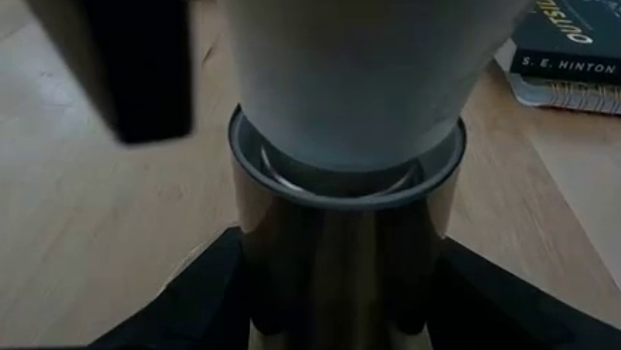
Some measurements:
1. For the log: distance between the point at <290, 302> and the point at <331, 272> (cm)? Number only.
1.3
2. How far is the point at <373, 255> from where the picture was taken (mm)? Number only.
74
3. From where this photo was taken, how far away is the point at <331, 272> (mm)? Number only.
76
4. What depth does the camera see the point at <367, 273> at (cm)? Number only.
7.6
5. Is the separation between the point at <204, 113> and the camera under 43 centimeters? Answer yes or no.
Yes
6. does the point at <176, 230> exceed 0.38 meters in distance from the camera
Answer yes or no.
No
